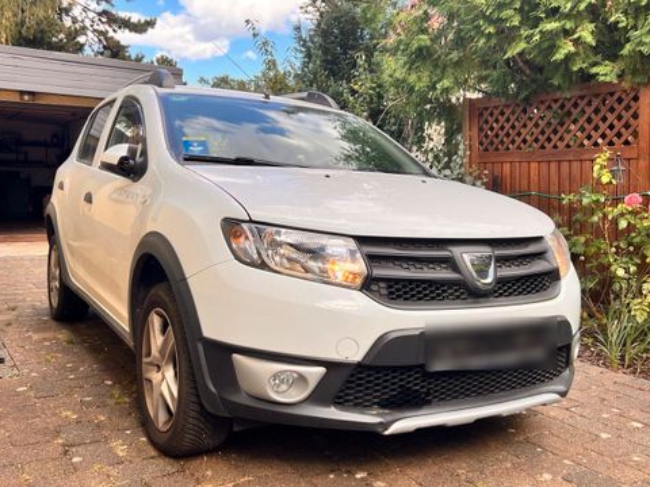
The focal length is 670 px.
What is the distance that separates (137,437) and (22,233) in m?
12.2

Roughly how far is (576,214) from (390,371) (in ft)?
11.0

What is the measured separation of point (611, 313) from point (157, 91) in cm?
330

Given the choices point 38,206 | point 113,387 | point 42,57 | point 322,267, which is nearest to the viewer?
point 322,267

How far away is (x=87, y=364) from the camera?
13.7ft

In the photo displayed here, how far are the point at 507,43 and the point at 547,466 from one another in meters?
3.78

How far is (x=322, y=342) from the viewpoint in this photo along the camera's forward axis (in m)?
2.34

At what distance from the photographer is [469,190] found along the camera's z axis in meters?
3.40

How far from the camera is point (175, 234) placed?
2.76 meters

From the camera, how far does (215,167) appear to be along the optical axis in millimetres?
3091

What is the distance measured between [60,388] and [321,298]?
2080mm

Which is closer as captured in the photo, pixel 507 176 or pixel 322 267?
pixel 322 267

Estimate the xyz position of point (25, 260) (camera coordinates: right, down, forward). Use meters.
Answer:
(-4.22, 0.24, 9.54)

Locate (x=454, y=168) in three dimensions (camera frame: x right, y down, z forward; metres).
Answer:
(1.30, -0.76, 6.64)

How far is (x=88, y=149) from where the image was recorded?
4689mm

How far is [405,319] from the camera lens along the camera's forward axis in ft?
7.79

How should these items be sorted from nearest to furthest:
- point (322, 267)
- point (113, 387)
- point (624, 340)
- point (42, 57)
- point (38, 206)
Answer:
point (322, 267) < point (113, 387) < point (624, 340) < point (42, 57) < point (38, 206)

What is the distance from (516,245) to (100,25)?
28925 mm

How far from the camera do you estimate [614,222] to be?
16.4 feet

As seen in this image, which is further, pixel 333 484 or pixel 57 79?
pixel 57 79

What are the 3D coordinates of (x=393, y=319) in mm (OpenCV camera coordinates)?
(244, 272, 2362)

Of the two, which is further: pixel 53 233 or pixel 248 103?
pixel 53 233

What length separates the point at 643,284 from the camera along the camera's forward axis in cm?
439
